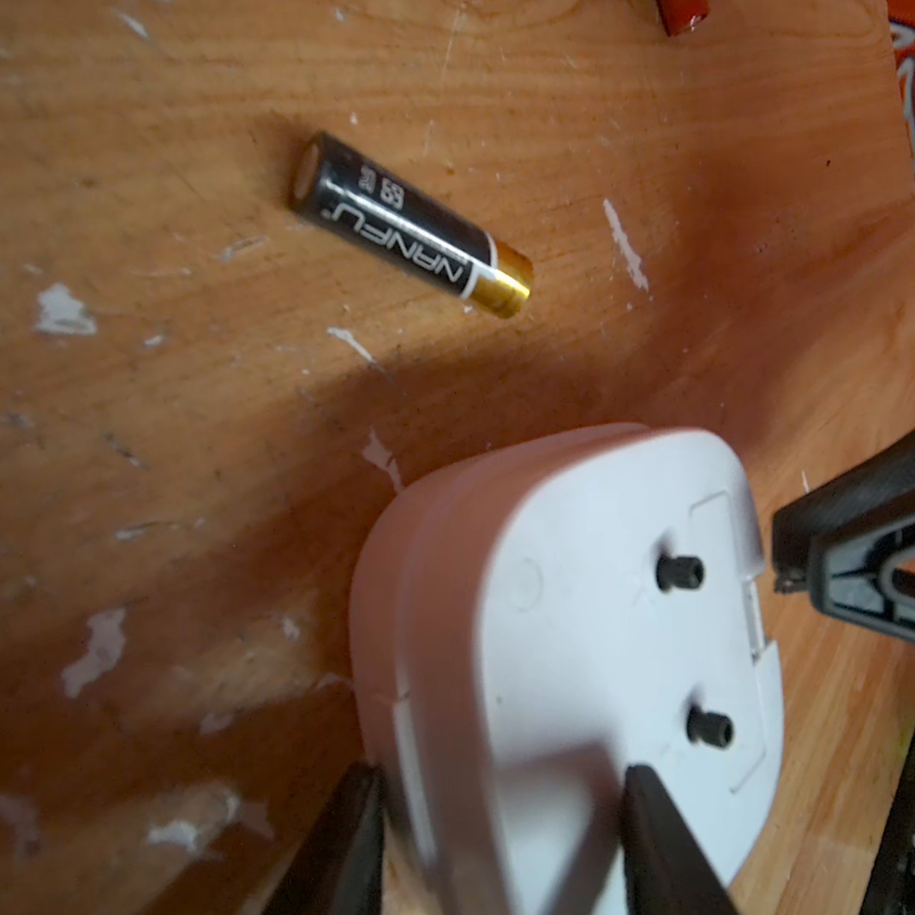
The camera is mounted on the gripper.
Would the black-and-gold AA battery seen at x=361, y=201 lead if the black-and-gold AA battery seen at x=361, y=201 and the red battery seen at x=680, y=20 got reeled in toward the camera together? yes
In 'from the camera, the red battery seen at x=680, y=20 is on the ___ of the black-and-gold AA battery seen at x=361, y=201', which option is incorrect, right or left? left
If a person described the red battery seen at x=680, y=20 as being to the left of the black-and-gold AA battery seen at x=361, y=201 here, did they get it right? no
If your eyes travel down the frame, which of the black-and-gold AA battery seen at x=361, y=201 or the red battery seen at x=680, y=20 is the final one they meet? the black-and-gold AA battery
